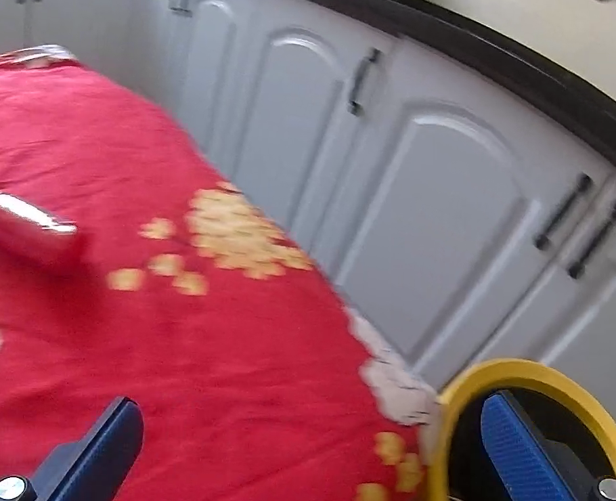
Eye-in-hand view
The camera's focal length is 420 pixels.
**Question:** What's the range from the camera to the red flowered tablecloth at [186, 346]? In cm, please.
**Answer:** Around 20.8 cm.

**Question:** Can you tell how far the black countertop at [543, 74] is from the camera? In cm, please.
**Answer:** Approximately 44.6 cm.

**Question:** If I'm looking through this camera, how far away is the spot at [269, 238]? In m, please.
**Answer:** Depth: 0.279 m.

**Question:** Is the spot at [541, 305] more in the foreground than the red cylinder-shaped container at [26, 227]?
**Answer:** no

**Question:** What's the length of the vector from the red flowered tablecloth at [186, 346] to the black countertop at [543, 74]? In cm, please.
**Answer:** roughly 52.2 cm

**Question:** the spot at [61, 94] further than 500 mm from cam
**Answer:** no

